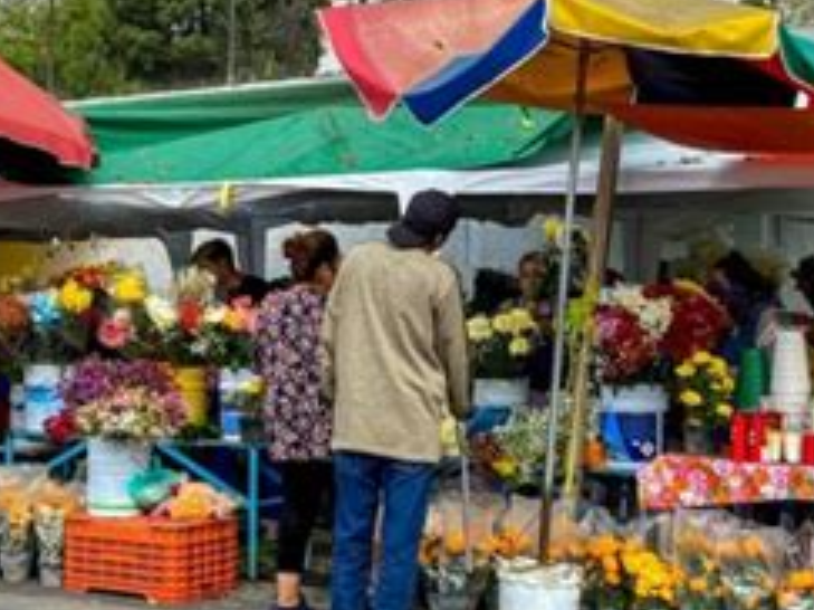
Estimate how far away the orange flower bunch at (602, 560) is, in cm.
647.7
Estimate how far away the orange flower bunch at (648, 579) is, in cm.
638.7
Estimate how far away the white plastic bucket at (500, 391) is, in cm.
741.0
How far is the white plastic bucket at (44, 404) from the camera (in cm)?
833.6
